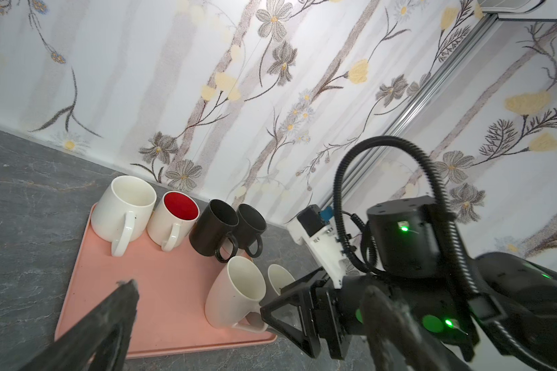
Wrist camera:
Prompt: Camera's view: is rightward or leftward the way to push the black handle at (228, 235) so it ends up touching the mug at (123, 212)?
Response: leftward

Prompt: In the camera's view, which direction should the gripper travel to get farther from the mug, right or left?
Response: right

Prompt: A hand reaching in from which edge of the photo is more likely to knock the tray at (174, 277), right or left?
Response: left

